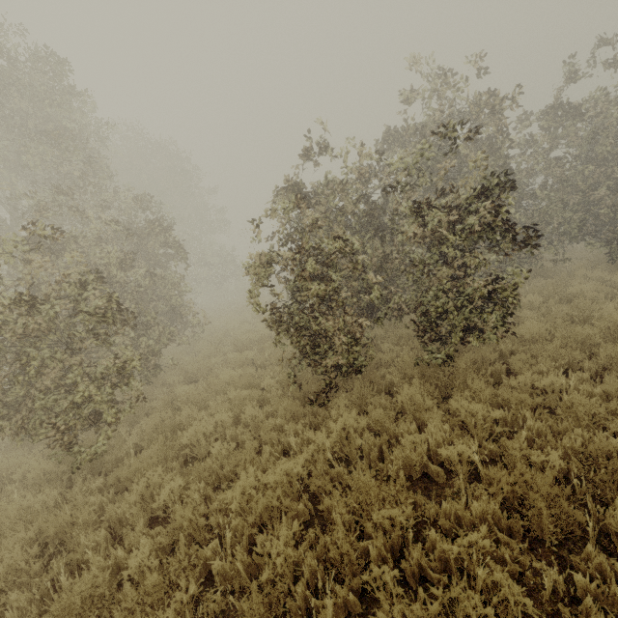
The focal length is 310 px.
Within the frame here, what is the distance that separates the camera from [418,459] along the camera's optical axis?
13.6ft

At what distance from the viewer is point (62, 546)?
4305 mm

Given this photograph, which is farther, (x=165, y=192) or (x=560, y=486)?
(x=165, y=192)

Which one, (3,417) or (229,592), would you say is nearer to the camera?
(229,592)

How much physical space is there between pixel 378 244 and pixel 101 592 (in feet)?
26.9

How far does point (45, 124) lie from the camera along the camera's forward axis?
10297mm

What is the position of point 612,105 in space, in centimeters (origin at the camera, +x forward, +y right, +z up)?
(989, 972, 651)

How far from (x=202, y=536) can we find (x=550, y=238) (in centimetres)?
1375

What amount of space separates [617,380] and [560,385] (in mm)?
855

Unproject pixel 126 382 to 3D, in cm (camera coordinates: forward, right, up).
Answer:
(616, -365, -147)

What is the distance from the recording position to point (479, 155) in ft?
14.6

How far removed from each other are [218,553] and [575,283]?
1174cm

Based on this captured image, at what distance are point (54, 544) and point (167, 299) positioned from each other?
7967mm

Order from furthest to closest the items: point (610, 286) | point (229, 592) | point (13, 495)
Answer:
point (610, 286), point (13, 495), point (229, 592)

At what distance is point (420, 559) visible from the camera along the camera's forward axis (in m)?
2.99

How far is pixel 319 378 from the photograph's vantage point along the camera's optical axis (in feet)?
25.3

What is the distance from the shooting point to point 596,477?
10.8 feet

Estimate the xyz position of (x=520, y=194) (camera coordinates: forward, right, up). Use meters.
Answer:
(10.95, 7.51, 4.05)

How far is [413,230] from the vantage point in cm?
495

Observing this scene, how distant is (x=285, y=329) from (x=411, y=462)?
3037 millimetres

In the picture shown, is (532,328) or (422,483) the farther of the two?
(532,328)

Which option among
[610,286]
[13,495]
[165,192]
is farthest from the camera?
[165,192]

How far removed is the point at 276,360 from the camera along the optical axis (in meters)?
8.81
